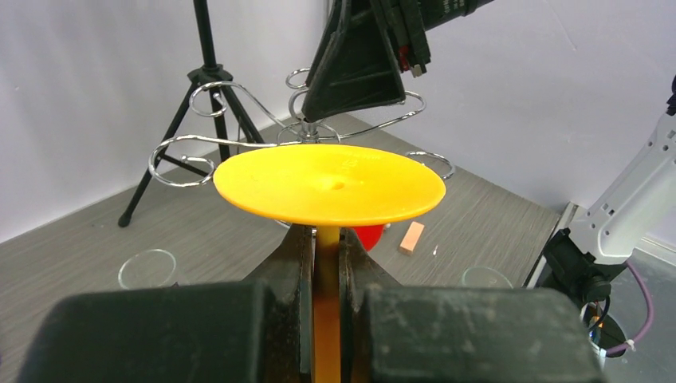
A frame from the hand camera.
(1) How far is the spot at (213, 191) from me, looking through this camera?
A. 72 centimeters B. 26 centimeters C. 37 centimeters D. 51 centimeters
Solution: A.
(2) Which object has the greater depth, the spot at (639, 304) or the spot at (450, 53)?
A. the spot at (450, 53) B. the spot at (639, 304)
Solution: A.
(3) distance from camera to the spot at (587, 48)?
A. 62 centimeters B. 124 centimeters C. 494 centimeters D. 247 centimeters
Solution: A.
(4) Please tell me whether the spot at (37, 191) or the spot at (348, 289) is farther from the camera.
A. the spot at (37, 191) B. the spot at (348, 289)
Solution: A.
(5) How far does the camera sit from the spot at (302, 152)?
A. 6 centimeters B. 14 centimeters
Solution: B.
